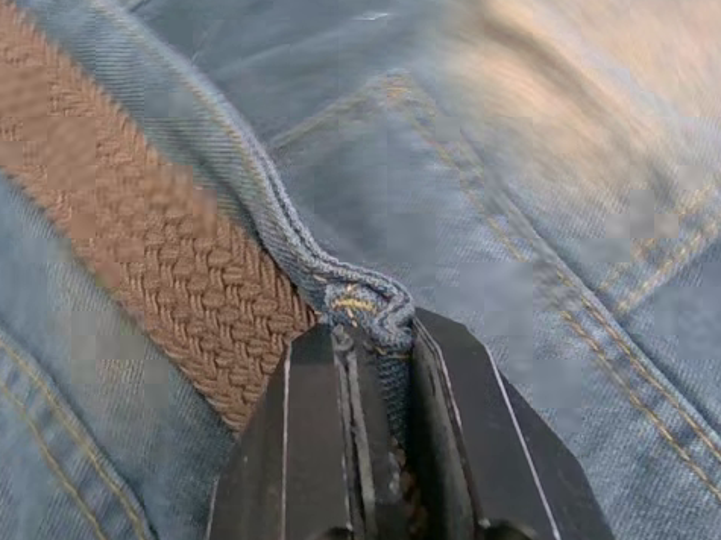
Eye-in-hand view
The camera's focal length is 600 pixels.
Q: What's the camera-distance offset of the surface at <553, 169> beyond the surface at <509, 410>? Round it.
A: 0.07m
Q: The surface at <137, 6> is how far from the surface at <714, 417>? Round it.
A: 0.17m
Q: Work out whether the surface at <620, 483> or the surface at <32, 111> is the more distant one.
A: the surface at <32, 111>
Q: Can you tell how much farther the camera is from the surface at <137, 6> than from the surface at <270, 225>? Round it.
A: 0.06m
Q: What is the direct line distance between the surface at <32, 111> and the surface at <620, 483>? Round it.
A: 0.14m
Q: What's the distance to the surface at <714, 417> from the camera position? Round it.
A: 0.11m
